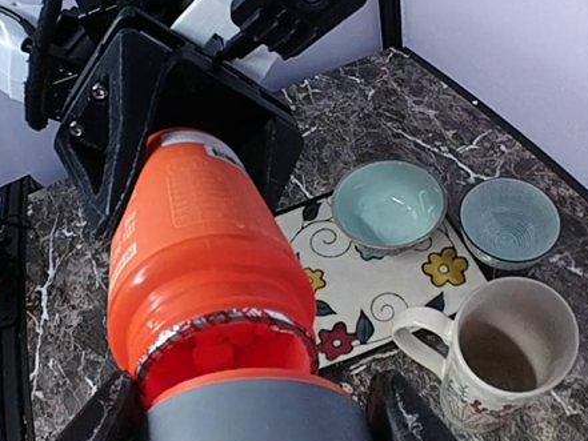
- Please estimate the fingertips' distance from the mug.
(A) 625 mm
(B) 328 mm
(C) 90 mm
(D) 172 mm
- B
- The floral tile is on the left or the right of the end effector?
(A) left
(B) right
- B
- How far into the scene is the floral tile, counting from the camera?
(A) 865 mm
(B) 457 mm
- B
